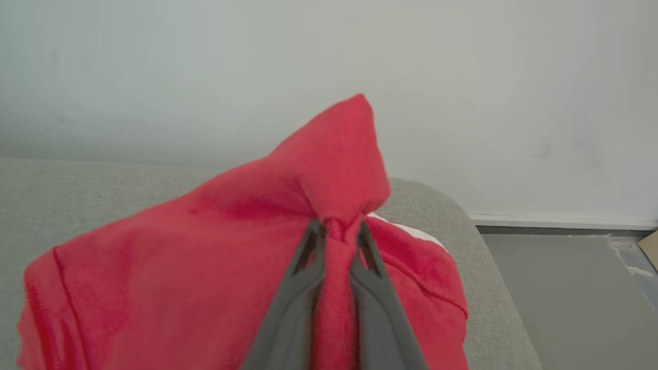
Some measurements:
**How far does the camera sit from pixel 94,107?**
Maybe 42.6 cm.

**From where this photo was taken, how far away is pixel 459,167?**
57.2 cm, roughly.

**Work out how far pixel 53,88 is from the camera's viewpoint.**
Pixel 53,88 sits about 40.0 cm away.

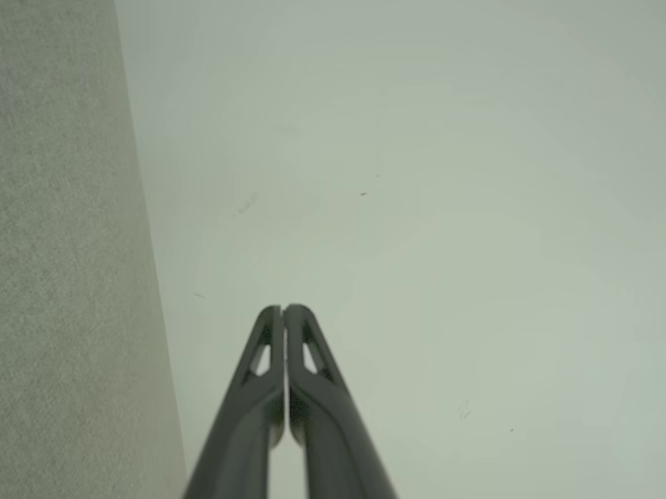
**How far does the camera sit from the wall at 502,212?**
Maybe 61.2 cm.

**From where this photo was taken, how far away is pixel 371,262?**
64.9 cm, roughly.

**Work out how far pixel 81,339 is from the camera's viewpoint.**
Pixel 81,339 sits about 22.4 cm away.

